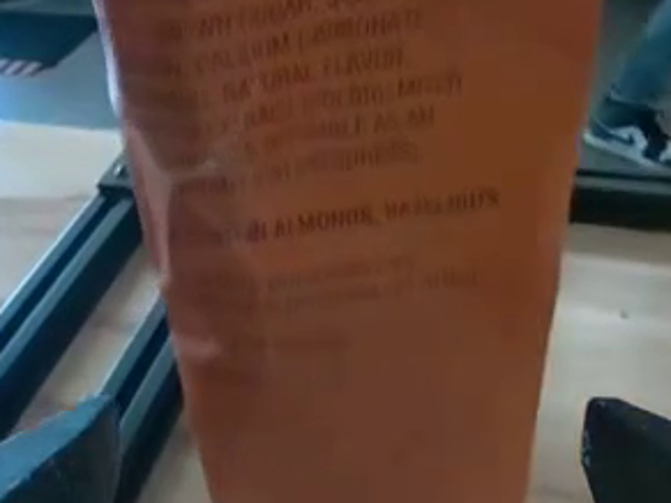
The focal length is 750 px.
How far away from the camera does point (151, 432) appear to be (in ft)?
0.773

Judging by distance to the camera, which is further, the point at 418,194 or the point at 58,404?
the point at 58,404

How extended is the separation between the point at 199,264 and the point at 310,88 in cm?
3.1

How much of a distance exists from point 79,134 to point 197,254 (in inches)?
13.21

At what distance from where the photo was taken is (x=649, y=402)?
0.832ft

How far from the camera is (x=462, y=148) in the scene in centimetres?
9.6

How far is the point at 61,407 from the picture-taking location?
0.253 m

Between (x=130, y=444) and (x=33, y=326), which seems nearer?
(x=130, y=444)

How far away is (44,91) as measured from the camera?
2.444m

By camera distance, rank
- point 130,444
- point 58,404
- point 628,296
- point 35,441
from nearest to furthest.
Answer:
point 35,441 → point 130,444 → point 58,404 → point 628,296

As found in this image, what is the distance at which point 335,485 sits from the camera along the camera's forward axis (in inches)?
5.39

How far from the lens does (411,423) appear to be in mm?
126

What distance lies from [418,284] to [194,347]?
0.122 ft

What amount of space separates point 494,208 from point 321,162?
2.4cm

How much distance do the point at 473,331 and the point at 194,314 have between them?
0.042 m

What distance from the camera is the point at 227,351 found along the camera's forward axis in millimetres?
117

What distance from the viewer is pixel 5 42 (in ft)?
9.143

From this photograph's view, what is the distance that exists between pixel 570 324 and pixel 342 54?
221 mm

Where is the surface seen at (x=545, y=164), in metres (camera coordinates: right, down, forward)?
(0.026, -0.011, 0.098)

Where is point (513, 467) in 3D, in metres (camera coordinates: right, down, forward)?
(0.031, 0.038, 0.133)

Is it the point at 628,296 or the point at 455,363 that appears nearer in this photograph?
the point at 455,363

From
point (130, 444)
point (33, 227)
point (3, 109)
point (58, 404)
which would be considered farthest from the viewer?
point (3, 109)

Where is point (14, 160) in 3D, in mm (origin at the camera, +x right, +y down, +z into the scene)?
(-173, -49, 394)
